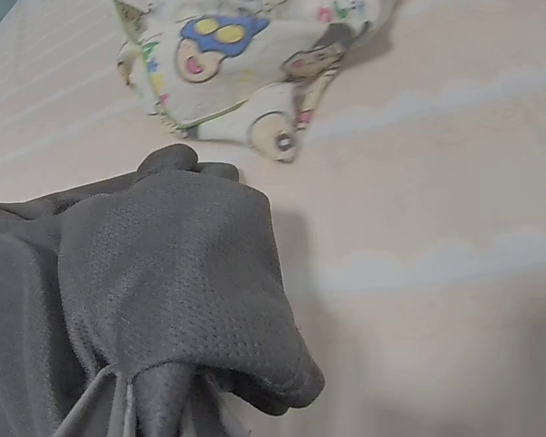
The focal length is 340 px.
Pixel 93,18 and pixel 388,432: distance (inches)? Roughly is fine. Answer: ~21in
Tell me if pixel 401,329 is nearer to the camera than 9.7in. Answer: yes
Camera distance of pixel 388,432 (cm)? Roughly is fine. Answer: ~11cm
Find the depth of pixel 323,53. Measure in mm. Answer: ~174mm
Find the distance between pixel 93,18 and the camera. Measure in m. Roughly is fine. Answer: ~0.40m
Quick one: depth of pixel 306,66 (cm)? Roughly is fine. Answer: ~18cm
